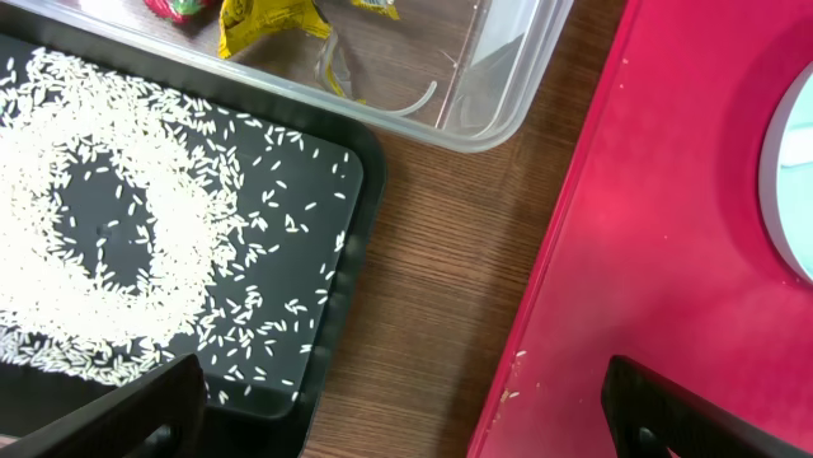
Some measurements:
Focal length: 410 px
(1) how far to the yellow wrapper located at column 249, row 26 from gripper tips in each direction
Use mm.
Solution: left 68, up 74 and forward 129
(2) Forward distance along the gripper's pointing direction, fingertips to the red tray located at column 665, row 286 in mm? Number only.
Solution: 149
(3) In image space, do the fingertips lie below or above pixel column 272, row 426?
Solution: above
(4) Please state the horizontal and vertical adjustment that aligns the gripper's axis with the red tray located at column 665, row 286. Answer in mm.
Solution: right 165 and down 75
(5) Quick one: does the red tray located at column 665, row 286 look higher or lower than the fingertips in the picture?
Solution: higher
